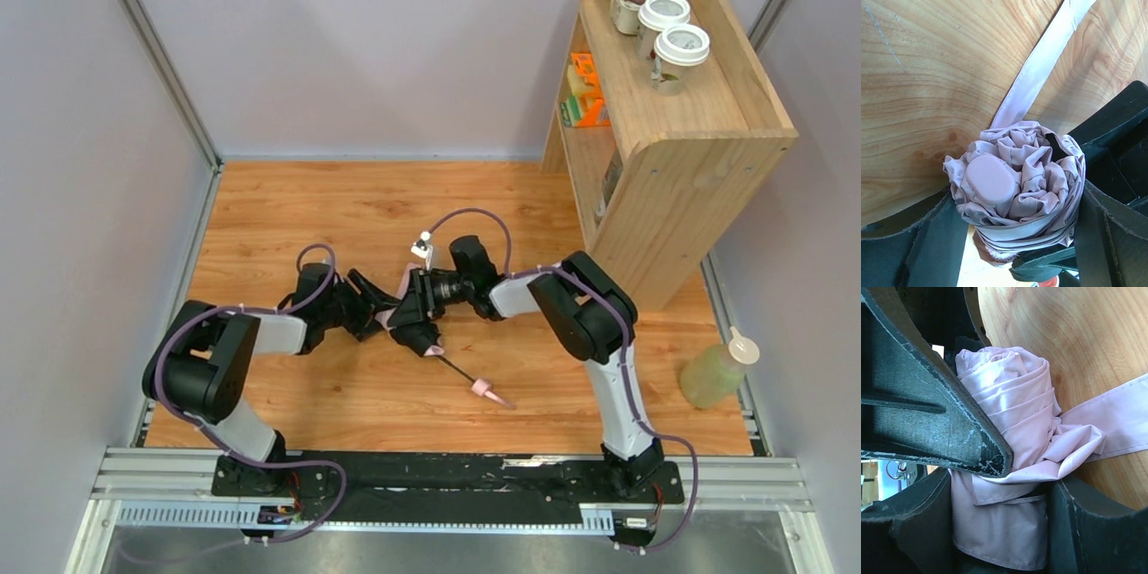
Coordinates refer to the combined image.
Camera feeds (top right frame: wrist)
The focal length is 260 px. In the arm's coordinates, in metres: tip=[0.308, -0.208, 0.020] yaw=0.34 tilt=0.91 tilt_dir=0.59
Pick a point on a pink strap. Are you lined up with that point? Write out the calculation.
Pink strap: at (1039, 63)
Where the gripper would land if lowered vertically: (989, 158)
Gap right in the picture ≈ 0.047 m
Gap up in the picture ≈ 0.047 m
Picture right, in the arm's axes = (cos(yaw), sin(yaw)) = (cos(0.34), sin(0.34)) = (0.943, 0.333)
Picture up, in the arm's axes = (-sin(yaw), cos(yaw)) = (-0.333, 0.943)
Move = gap right × picture right + gap up × picture up = 0.047 × (0.943, 0.333) + 0.047 × (-0.333, 0.943) = (0.029, 0.060) m
Target = tip + move = (0.308, -0.208) + (0.029, 0.060) = (0.337, -0.148) m
Length of the move = √(0.029² + 0.060²) = 0.067 m
Lined up (within 0.02 m)? 0.067 ≥ 0.02, so no
